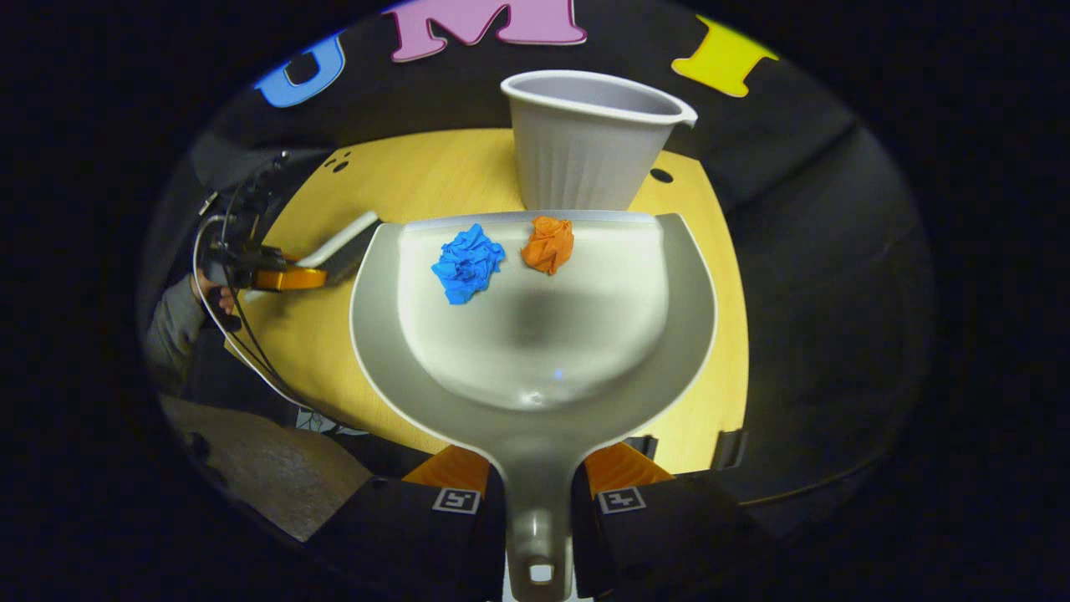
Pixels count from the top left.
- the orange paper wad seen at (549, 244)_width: 3.0 centimeters
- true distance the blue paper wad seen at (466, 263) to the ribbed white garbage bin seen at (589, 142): 16.7 centimeters
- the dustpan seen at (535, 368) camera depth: 15.5 centimeters
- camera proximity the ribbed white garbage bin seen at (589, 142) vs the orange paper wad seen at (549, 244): the orange paper wad
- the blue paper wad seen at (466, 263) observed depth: 16.8 centimeters
